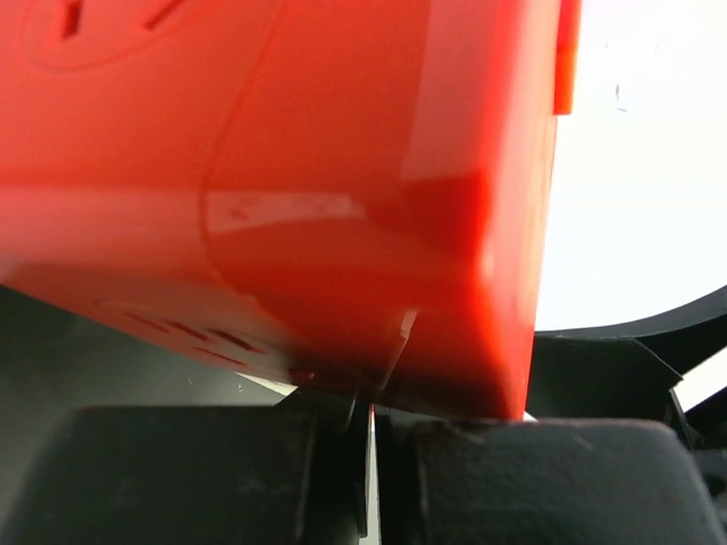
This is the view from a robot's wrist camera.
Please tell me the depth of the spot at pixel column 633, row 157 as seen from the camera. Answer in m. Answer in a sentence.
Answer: The spot at pixel column 633, row 157 has a depth from the camera of 0.417m.
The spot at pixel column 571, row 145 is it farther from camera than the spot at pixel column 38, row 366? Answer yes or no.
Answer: Yes
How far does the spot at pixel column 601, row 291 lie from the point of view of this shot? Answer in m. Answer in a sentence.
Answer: Looking through the camera, the spot at pixel column 601, row 291 is about 0.489m away.
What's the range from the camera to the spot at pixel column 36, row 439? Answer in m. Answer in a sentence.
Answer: The z-distance from the camera to the spot at pixel column 36, row 439 is 0.092m.
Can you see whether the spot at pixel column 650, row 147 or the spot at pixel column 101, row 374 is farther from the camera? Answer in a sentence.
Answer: In this photo, of the spot at pixel column 650, row 147 and the spot at pixel column 101, row 374, the more distant one is the spot at pixel column 650, row 147.
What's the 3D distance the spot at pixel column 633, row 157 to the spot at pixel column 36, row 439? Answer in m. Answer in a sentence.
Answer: From the spot at pixel column 633, row 157 to the spot at pixel column 36, row 439 it is 0.479m.
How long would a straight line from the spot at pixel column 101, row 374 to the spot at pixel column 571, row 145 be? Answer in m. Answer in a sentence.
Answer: The distance from the spot at pixel column 101, row 374 to the spot at pixel column 571, row 145 is 0.447m.
